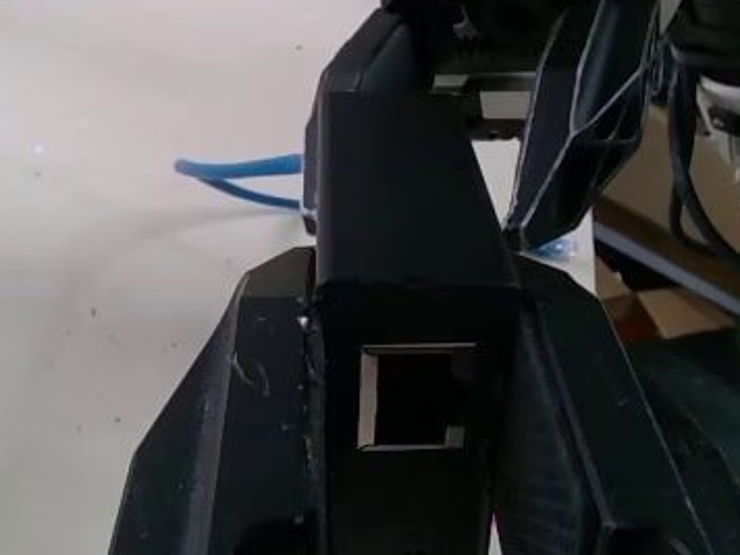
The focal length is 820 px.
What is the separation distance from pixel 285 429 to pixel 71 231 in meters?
0.288

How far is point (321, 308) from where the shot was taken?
2.95 inches

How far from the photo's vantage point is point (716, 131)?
1.036ft

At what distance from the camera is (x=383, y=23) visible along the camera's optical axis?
0.584ft

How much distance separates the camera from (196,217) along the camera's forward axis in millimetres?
364

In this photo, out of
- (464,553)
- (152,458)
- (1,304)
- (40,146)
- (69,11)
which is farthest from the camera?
(69,11)

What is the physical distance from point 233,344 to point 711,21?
25.5 centimetres

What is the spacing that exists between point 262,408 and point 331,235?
2.2 centimetres

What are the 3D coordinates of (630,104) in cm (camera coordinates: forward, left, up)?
(13.5, -4.3, 2.8)

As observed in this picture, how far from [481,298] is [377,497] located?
24 millimetres

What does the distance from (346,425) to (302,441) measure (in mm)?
17

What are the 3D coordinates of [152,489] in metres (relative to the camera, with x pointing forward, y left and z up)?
(0.063, 0.017, -0.016)

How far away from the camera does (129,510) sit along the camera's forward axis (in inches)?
2.48

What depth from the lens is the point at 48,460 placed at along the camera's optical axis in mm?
249

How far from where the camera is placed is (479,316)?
3.00 inches

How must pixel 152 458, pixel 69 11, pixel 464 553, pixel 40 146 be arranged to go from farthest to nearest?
pixel 69 11, pixel 40 146, pixel 464 553, pixel 152 458

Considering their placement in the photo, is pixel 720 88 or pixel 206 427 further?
pixel 720 88

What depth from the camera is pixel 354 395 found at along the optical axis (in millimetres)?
78

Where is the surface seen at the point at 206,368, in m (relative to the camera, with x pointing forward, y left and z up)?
(0.072, 0.014, -0.008)

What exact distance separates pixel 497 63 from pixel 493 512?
0.120 m

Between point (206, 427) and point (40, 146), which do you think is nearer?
point (206, 427)

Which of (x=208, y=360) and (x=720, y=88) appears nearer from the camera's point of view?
(x=208, y=360)

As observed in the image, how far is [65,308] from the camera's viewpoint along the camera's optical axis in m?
0.296
